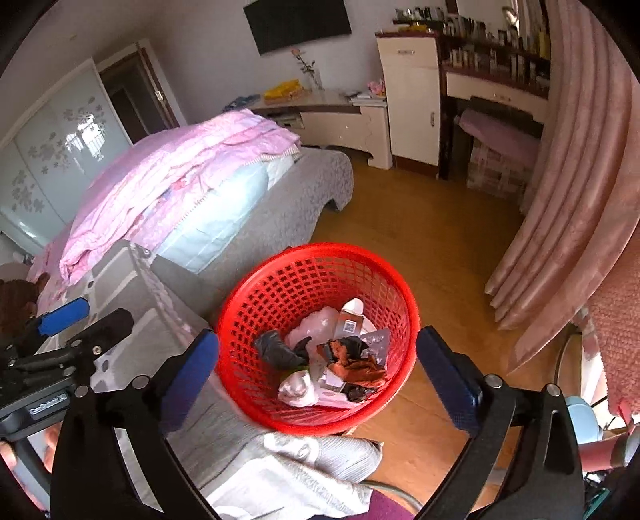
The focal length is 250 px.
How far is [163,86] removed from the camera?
2678mm

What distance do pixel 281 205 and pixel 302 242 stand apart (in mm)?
189

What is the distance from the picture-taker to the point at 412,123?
3.348 ft

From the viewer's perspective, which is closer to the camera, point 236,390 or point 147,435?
point 147,435

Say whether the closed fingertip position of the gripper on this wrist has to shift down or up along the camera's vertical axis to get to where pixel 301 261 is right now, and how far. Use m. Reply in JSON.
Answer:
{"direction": "up", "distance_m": 0.040}

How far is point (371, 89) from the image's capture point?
3.360 feet

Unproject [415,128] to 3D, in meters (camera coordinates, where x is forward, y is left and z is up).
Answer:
(1.031, -0.493, 0.679)

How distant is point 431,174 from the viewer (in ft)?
3.88

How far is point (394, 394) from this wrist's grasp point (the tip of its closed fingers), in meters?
0.10

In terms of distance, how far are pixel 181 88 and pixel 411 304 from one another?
4208 mm

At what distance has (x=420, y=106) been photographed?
0.92m

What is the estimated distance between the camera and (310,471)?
0.14 m

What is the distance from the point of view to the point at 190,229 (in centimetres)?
68.4

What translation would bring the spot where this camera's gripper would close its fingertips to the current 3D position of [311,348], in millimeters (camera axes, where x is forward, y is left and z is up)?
(161, 9, -67)

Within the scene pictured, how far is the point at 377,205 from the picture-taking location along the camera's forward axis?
113.5cm

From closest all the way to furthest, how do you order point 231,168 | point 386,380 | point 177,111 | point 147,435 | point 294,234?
point 147,435
point 386,380
point 231,168
point 294,234
point 177,111

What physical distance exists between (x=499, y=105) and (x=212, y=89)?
9.882ft

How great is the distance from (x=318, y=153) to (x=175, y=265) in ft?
2.44

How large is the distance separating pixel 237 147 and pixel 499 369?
1166 millimetres

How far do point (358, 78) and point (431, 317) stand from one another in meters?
1.51

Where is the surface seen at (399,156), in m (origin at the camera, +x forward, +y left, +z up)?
(1.239, -0.463, 0.604)

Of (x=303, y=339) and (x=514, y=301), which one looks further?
(x=514, y=301)

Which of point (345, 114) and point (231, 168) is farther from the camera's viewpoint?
point (345, 114)

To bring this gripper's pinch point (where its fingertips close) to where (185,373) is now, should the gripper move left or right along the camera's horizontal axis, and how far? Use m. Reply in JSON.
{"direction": "left", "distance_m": 0.051}

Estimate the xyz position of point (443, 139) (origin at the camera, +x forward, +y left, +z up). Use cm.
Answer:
(101.4, -63.7, 62.6)

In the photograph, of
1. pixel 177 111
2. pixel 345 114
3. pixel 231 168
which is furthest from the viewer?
pixel 177 111

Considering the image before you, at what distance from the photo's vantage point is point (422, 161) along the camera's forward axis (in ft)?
3.83
